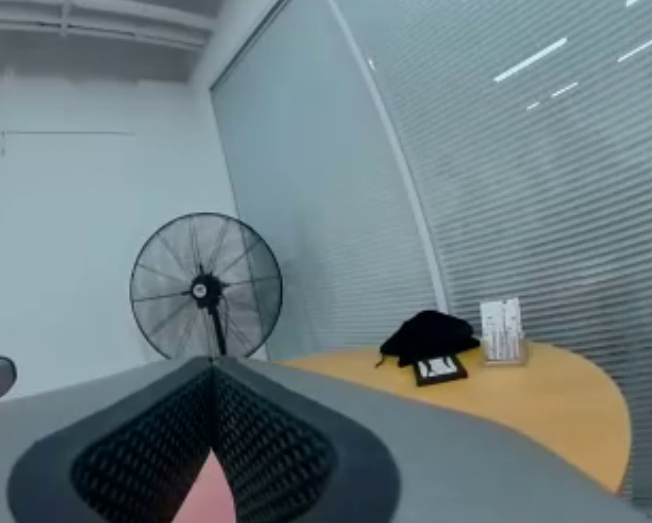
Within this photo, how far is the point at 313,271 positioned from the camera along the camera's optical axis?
4.754 feet

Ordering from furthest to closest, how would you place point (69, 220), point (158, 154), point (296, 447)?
1. point (158, 154)
2. point (69, 220)
3. point (296, 447)

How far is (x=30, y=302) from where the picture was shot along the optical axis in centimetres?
109.8

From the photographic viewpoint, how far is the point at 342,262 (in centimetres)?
133.2

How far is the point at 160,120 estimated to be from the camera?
5.220 feet

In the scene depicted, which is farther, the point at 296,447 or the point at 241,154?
the point at 241,154

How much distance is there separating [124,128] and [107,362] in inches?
50.53

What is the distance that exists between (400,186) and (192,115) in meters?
1.397

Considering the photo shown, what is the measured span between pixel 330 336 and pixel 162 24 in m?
1.909

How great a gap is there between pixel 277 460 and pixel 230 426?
23mm

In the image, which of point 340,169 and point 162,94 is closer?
point 340,169

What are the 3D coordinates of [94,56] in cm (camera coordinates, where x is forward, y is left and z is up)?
(132.8, 133.6, 122.8)

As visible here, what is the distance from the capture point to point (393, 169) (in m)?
1.097

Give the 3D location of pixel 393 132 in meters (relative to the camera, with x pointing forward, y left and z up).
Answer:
(1.054, -0.243, 0.419)

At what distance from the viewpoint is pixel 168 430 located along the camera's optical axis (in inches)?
3.19

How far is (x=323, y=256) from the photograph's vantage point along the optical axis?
1.391 metres

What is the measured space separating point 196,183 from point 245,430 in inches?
72.28

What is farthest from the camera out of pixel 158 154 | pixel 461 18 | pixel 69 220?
pixel 158 154

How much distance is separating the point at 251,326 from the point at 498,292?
0.994 meters

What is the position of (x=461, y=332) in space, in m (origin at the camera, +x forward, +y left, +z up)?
(0.915, -0.375, -0.197)

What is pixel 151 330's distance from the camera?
130.4 centimetres

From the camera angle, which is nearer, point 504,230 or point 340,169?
point 504,230

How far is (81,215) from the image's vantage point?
1.279m
